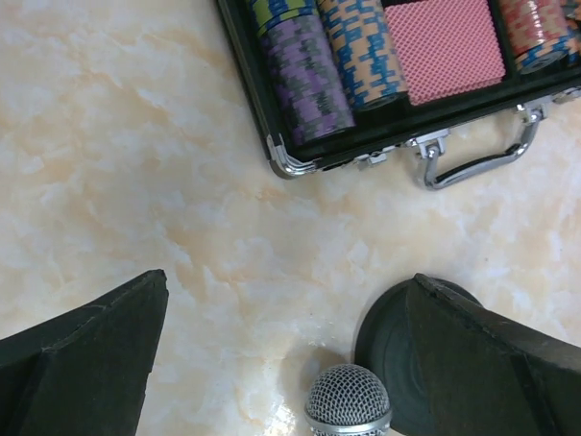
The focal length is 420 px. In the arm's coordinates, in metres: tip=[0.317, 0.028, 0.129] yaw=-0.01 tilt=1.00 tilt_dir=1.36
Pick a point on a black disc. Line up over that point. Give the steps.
Black disc: pixel (384, 348)
Going straight down, the gripper lands at: (226, 279)
Offset right in the picture ≈ 0.102 m
Offset up in the picture ≈ -0.045 m
Picture right, in the arm's axes = (cos(yaw), sin(yaw)) = (cos(-0.01), sin(-0.01)) = (1.000, -0.010)
Picture up, in the arm's axes = (-sin(yaw), cos(yaw)) = (0.010, 1.000)
Move = offset right × picture right + offset up × picture up = 0.102 × (1.000, -0.010) + (-0.045) × (0.010, 1.000) = (0.102, -0.046) m
Target = tip + move = (0.317, 0.028) + (0.102, -0.046) = (0.419, -0.018) m
Distance to move = √(0.102² + (-0.046)²) = 0.112 m
Lined up to begin with (within 0.02 m)? 0.112 ≥ 0.02, so no
